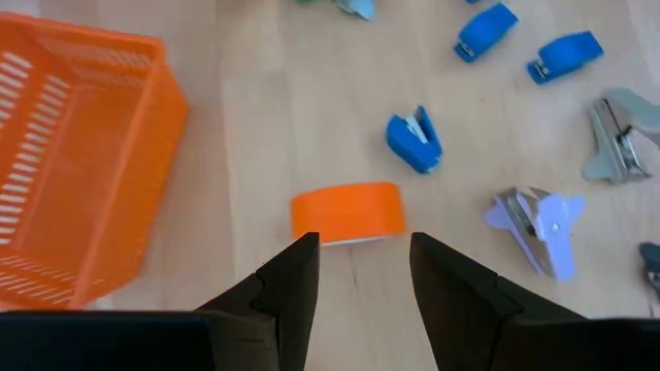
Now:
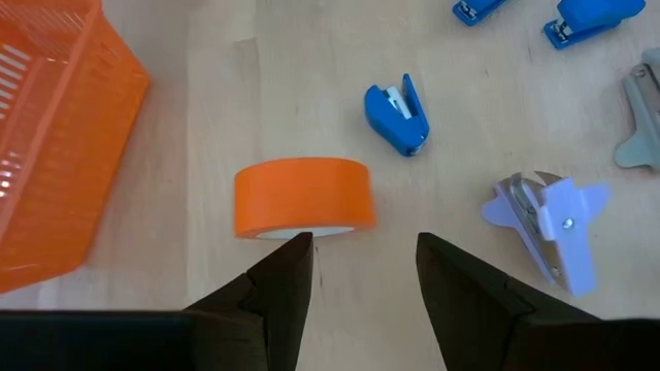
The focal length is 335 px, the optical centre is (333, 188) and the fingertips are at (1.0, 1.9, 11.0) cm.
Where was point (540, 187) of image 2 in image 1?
[534, 200]
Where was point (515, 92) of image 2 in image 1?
[506, 118]
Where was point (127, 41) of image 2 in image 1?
[174, 76]
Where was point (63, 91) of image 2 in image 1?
[136, 129]
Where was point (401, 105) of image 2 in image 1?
[418, 132]
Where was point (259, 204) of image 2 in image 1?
[316, 224]
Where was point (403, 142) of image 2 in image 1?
[420, 163]
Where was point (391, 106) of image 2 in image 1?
[410, 133]
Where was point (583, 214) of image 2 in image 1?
[566, 220]
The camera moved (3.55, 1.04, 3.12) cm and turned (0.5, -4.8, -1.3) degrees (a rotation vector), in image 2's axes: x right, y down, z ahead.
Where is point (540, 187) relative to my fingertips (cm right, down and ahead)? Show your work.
Same point in image 1: (534, 200)
Lens distortion: small
Corrected for the turn = (534, 200) rotated by (-0.5, 4.8, 1.3) degrees = (574, 209)
Shift in x = 574 - 540 = 34 px
Pixels from centre = 574 - 333 = 241 px
Depth = (focal length * move right - pixels from centre * move ahead) / shift = (335 * 3.55 - 241 * 3.12) / 34 = (1189.25 - 751.92) / 34 = 437.33 / 34 = 12.9 cm
Right of the camera = (x - centre x) * depth / focal length = (540 - 333) * 12.9 / 335 = 8.0 cm
Down from the camera = (y - centre y) * depth / focal length = (187 - 188) * 12.9 / 335 = 0.0 cm
From the fingertips = (right, down, depth) - fingertips = (8.0, 0.0, 12.9) - (1.0, 1.9, 11.0) = (7.0, -1.9, 1.9) cm
If I closed now, would that point be between the fingertips? no
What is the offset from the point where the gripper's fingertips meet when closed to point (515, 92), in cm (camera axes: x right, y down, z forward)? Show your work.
Same point in image 1: (506, 118)
Lens distortion: small
Corrected for the turn = (506, 118) rotated by (-0.5, 4.8, 1.3) degrees = (545, 122)
Shift in x = 545 - 515 = 30 px
Pixels from centre = 545 - 333 = 212 px
Depth = (focal length * move right - pixels from centre * move ahead) / shift = (335 * 3.55 - 212 * 3.12) / 30 = (1189.25 - 661.44) / 30 = 527.81 / 30 = 17.6 cm
Right of the camera = (x - centre x) * depth / focal length = (515 - 333) * 17.6 / 335 = 9.6 cm
Down from the camera = (y - centre y) * depth / focal length = (92 - 188) * 17.6 / 335 = -5.0 cm
From the fingertips = (right, down, depth) - fingertips = (9.6, -5.0, 17.6) - (1.0, 1.9, 11.0) = (8.6, -6.9, 6.6) cm
If I closed now, would that point be between the fingertips? no
